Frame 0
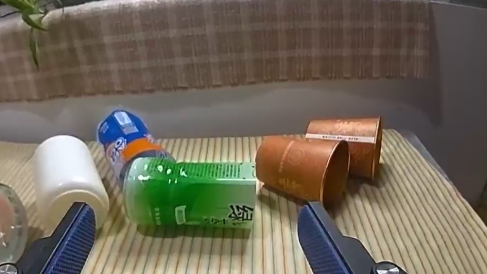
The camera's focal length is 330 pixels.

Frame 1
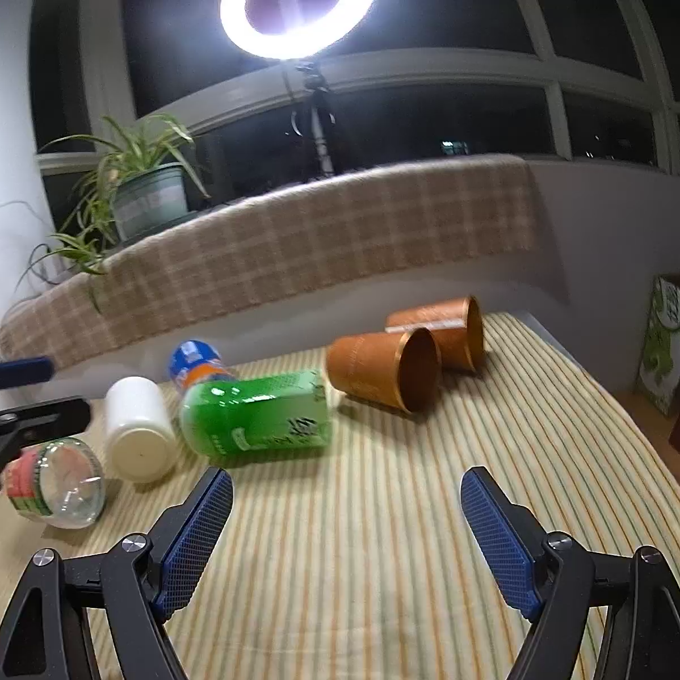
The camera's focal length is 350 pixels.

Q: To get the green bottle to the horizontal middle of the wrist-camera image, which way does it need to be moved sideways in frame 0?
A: right
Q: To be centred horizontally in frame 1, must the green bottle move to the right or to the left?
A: right
